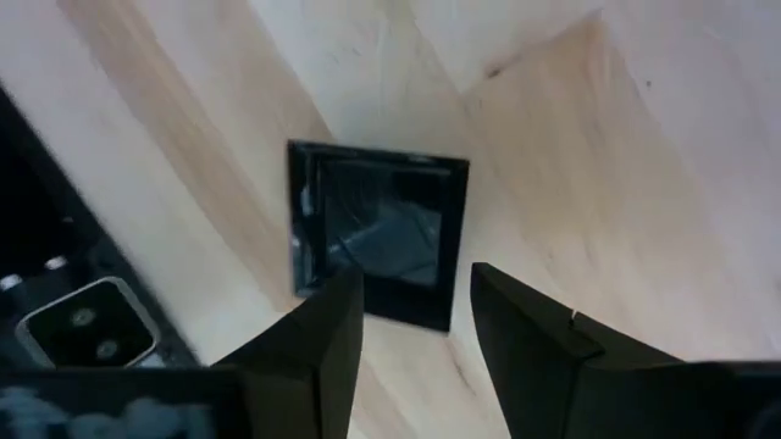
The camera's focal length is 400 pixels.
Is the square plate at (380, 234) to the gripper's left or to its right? left
